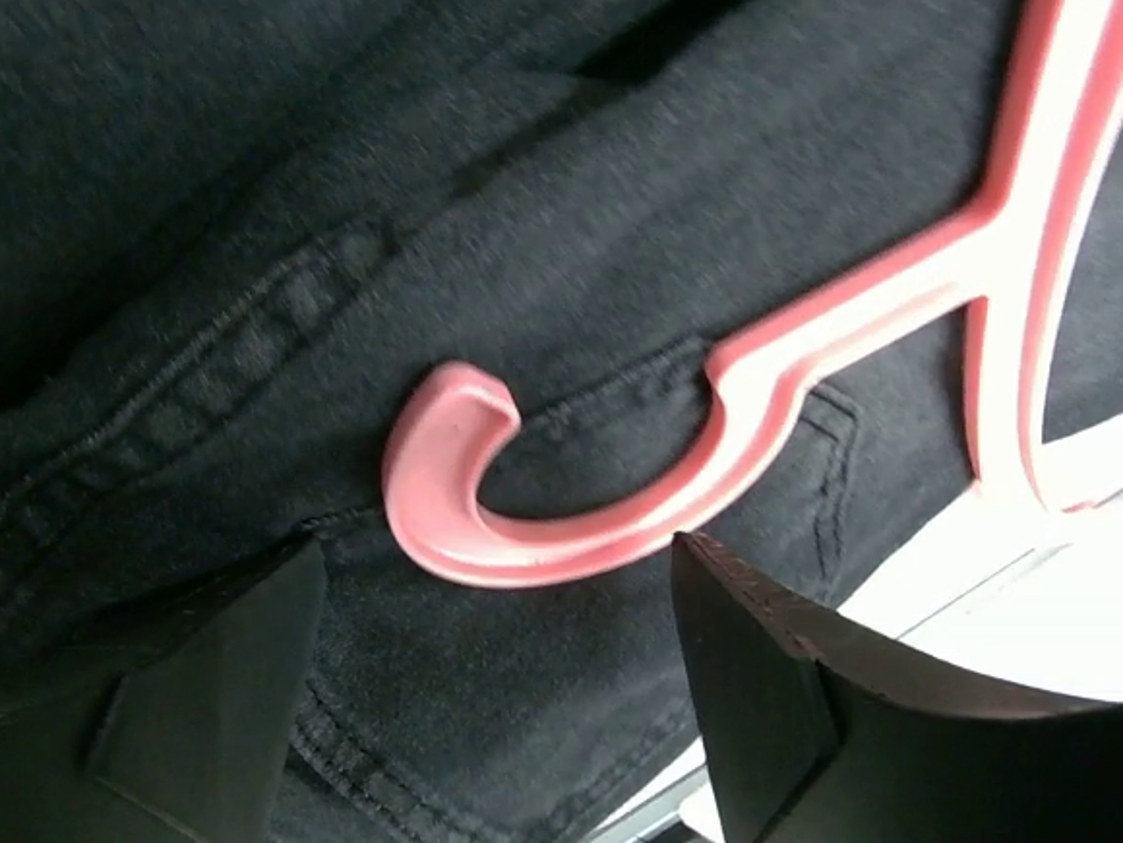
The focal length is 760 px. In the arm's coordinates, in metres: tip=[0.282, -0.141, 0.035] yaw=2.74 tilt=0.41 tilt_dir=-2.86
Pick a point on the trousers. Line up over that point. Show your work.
Trousers: at (208, 221)
Going straight down, the gripper lands at: (490, 548)
Offset right in the image ~ -0.036 m
Offset up in the image ~ 0.073 m
Image right, in the arm's axes = (cos(yaw), sin(yaw)) = (cos(2.74), sin(2.74)) = (-0.920, 0.391)
Image up, in the arm's axes = (-sin(yaw), cos(yaw)) = (-0.391, -0.920)
Move = offset right * image right + offset up * image up = -0.036 * (-0.920, 0.391) + 0.073 * (-0.391, -0.920) = (0.005, -0.081) m
New position = tip + move = (0.282, -0.141) + (0.005, -0.081) = (0.287, -0.222) m
Length of the move = sqrt(0.005**2 + (-0.081)**2) = 0.081 m
Lined up before moving (within 0.02 m)? 0.081 >= 0.02, so no
